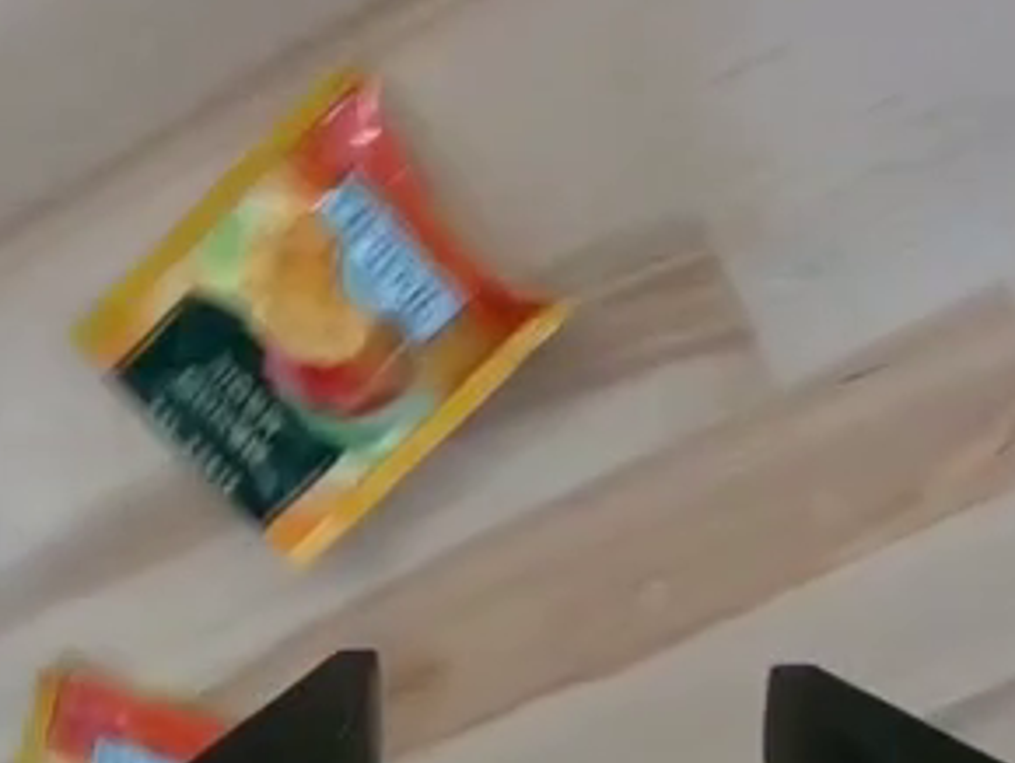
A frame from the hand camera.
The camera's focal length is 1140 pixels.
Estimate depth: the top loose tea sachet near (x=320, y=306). 8.5 in.
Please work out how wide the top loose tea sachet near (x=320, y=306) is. 2.7 in.
